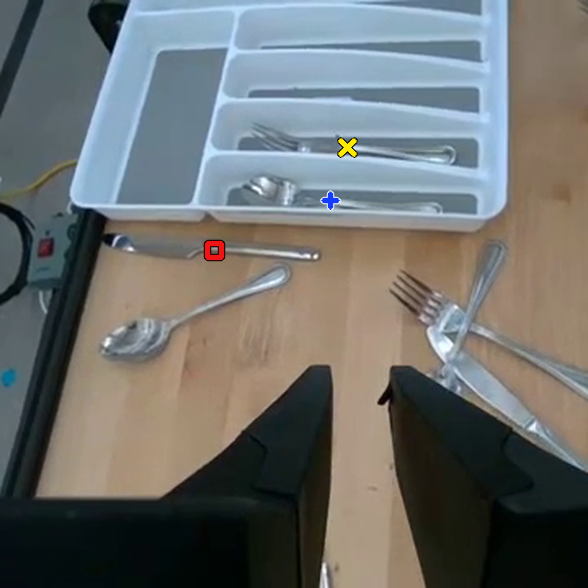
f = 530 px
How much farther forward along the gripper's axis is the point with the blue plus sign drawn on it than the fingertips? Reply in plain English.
The approach-axis offset between the TCP and the point with the blue plus sign drawn on it is 392 mm.
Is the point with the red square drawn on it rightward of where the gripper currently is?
No
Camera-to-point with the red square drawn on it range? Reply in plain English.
The image puts the point with the red square drawn on it at a depth of 497 mm.
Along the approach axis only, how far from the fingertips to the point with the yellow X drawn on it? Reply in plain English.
The approach-axis offset between the TCP and the point with the yellow X drawn on it is 426 mm.
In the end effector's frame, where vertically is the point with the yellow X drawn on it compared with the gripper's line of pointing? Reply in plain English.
Viewed through the wrist-mounted camera, the point with the yellow X drawn on it is displaced vertically from the gripper's boresight by 19 mm up.
